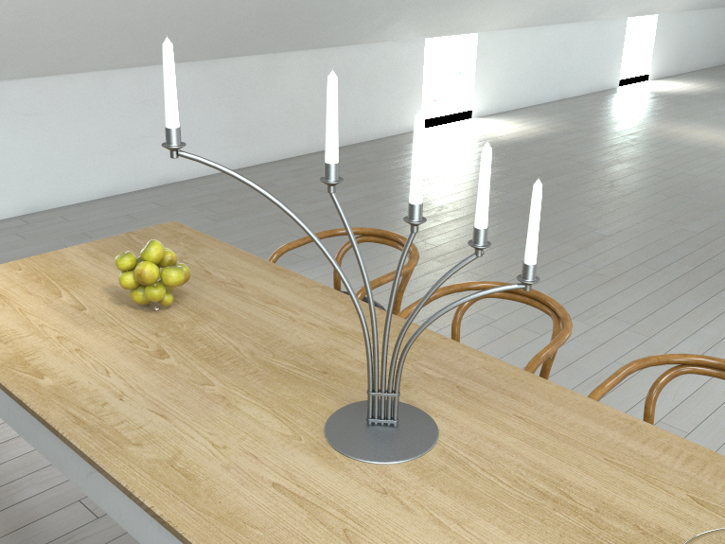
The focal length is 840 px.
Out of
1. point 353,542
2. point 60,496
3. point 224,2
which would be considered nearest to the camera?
point 353,542

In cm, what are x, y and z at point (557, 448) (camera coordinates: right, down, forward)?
(44, 40, 189)

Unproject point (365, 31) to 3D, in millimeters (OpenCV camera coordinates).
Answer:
(29, -2100, 7294)

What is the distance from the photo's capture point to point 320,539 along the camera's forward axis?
1596 millimetres

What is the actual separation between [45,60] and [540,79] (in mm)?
6120

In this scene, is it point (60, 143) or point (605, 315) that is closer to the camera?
point (605, 315)

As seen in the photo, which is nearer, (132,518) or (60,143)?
(132,518)

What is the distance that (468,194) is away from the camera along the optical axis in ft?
21.1

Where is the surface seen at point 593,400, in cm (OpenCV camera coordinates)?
(58, 32, 209)

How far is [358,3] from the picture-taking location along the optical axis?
6611 millimetres

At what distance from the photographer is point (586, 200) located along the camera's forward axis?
20.9 ft

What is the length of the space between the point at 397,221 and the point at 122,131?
211 cm

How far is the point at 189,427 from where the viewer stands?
194cm

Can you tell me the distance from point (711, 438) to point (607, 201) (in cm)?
325

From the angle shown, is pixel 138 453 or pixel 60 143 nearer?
pixel 138 453

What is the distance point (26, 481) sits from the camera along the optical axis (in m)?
3.04

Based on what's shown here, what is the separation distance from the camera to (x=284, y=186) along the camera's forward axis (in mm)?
6501

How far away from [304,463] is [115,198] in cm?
473

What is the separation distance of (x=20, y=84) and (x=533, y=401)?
15.0 feet

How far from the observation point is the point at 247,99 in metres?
6.82

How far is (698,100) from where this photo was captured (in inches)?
409

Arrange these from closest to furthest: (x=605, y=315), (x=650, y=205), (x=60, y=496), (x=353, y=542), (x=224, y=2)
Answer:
(x=353, y=542)
(x=60, y=496)
(x=605, y=315)
(x=224, y=2)
(x=650, y=205)

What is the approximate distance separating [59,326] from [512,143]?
20.5 ft
